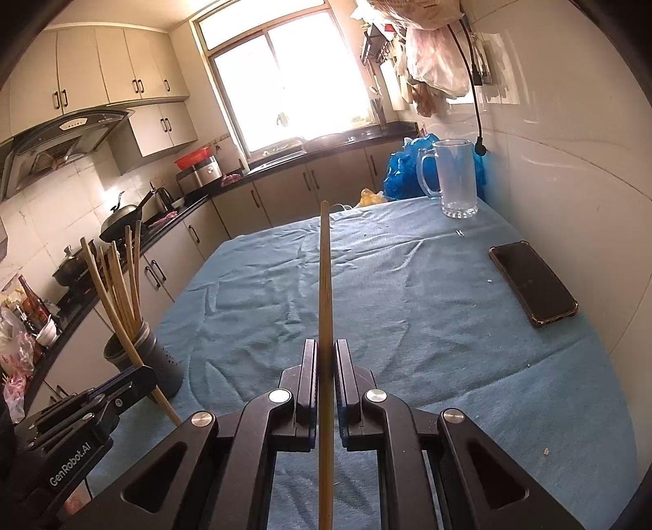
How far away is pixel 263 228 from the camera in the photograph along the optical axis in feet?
5.620

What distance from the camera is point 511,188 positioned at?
460 mm

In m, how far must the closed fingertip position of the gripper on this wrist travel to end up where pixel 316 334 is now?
0.179

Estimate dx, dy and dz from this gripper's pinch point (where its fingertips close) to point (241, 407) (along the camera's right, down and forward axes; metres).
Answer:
(-0.091, 0.105, 0.116)

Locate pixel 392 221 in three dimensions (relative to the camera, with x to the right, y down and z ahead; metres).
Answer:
(0.148, -0.126, 0.500)

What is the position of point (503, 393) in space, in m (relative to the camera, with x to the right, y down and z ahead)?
(0.168, 0.103, 0.167)

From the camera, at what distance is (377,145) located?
4.217 feet

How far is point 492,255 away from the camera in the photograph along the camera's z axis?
0.313m

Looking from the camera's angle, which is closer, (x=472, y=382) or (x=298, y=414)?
(x=298, y=414)

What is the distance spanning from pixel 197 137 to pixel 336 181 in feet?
4.763

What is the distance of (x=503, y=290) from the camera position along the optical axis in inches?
10.34

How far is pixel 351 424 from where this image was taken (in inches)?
2.76

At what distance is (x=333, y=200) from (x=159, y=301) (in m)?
1.174

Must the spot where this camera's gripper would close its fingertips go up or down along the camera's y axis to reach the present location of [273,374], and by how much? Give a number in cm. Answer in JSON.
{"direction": "down", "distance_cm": 7.3}

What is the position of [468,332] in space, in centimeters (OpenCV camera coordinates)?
(16.1, 5.7, 23.7)

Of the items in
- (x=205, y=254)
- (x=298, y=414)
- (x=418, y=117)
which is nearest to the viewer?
(x=298, y=414)

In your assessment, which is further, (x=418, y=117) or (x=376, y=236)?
(x=418, y=117)

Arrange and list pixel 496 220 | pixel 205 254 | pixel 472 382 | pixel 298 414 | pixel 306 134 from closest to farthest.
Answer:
1. pixel 298 414
2. pixel 472 382
3. pixel 496 220
4. pixel 205 254
5. pixel 306 134

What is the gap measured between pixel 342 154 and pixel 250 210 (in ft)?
2.376

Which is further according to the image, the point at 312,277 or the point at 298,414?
the point at 312,277

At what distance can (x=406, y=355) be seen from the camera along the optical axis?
24.4 centimetres

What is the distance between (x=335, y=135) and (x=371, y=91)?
551mm

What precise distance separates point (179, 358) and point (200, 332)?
58mm

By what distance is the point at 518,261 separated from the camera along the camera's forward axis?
278 mm

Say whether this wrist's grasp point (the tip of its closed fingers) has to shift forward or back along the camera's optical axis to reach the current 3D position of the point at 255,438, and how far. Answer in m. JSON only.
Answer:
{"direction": "back", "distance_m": 0.071}

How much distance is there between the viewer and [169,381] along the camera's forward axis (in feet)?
0.895

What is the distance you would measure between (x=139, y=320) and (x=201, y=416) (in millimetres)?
277
